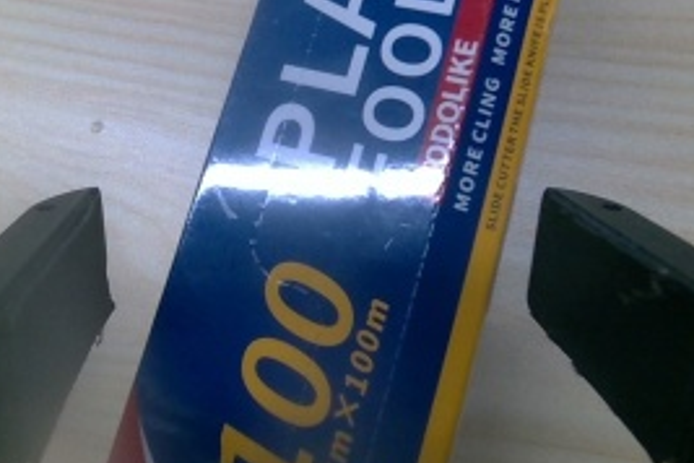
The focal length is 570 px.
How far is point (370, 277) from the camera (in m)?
0.087
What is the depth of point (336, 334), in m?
0.086
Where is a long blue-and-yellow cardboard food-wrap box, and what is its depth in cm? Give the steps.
Pixel: (300, 386)
Endpoints: (211, 151), (506, 224)
Apparent size = √((506 − 211)² + (224 − 151)²) = 304 px
Physical size ≈ 4.9 cm
Depth = focal length × physical size ÷ apparent size = 570 × 4.9 ÷ 304 = 9.2 cm
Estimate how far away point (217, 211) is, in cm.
9.3
